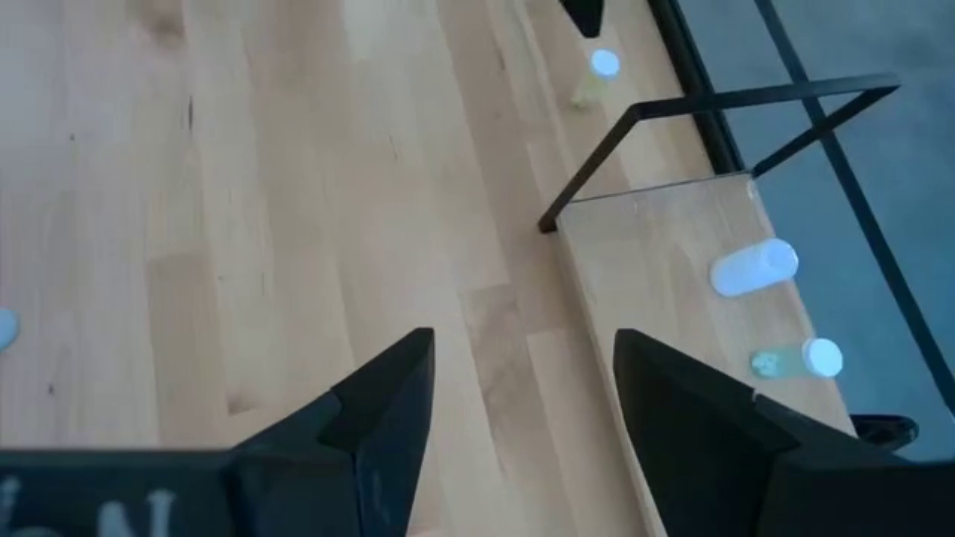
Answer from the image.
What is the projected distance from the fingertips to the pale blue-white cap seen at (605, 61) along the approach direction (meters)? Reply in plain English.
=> The pale blue-white cap seen at (605, 61) lies ahead of the gripper tips, along the gripper axis, by 0.37 m.
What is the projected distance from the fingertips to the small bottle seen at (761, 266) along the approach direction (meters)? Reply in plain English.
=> The small bottle seen at (761, 266) lies ahead of the gripper tips, along the gripper axis, by 0.24 m.
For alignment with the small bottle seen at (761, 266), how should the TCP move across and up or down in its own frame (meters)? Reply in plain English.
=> The in-plane displacement from the gripper axis to the small bottle seen at (761, 266) amounts to 0.20 m right and 0.07 m down.
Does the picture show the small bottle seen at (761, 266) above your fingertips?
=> Yes.
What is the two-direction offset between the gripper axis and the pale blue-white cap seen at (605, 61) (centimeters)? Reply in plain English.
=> The alignment correction needed for the pale blue-white cap seen at (605, 61) in gripper coordinates is 10 cm right and 8 cm up.
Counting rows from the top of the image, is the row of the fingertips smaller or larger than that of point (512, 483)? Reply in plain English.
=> The row number is smaller for the fingertips.
